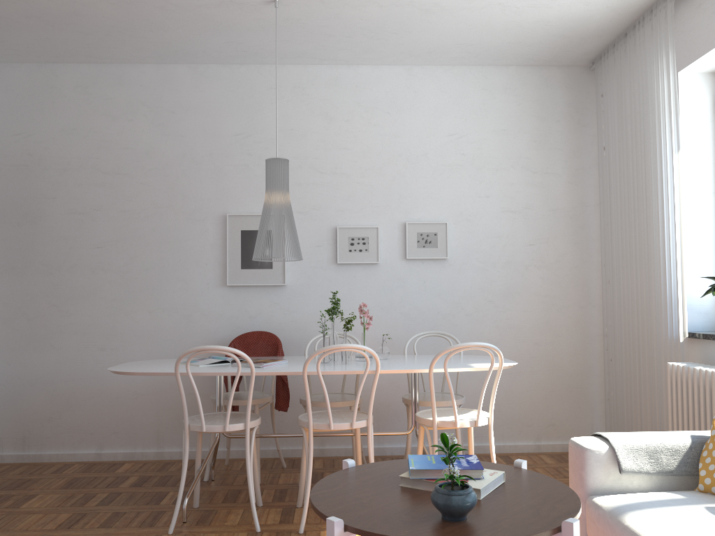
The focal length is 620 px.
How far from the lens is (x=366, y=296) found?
4.59 meters

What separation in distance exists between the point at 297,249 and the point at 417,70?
197 centimetres

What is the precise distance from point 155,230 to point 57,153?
91 centimetres

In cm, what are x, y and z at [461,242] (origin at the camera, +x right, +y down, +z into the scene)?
(78, -27, 463)

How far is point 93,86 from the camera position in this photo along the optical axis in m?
4.57

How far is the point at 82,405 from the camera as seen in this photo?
14.7 ft

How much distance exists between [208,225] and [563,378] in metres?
2.87

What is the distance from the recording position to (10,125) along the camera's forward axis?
4.53 m

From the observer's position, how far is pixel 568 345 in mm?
4638

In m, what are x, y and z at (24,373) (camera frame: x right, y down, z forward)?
(-2.41, 0.69, 4.47)

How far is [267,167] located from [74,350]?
2135 millimetres

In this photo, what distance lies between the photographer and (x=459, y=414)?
3.32 m

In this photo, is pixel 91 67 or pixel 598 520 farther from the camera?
pixel 91 67

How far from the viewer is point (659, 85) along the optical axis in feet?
12.1

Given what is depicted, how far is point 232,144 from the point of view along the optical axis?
460 cm

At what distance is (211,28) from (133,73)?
914mm

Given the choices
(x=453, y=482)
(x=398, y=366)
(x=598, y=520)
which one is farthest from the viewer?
(x=398, y=366)

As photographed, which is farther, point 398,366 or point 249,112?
point 249,112

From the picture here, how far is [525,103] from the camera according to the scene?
4.70 m

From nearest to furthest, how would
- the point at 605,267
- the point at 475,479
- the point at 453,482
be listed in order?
1. the point at 453,482
2. the point at 475,479
3. the point at 605,267

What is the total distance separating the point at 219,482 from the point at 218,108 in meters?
2.65

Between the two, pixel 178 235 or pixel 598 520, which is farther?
pixel 178 235

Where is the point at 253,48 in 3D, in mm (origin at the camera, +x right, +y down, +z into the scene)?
(-731, -1614, 4336)
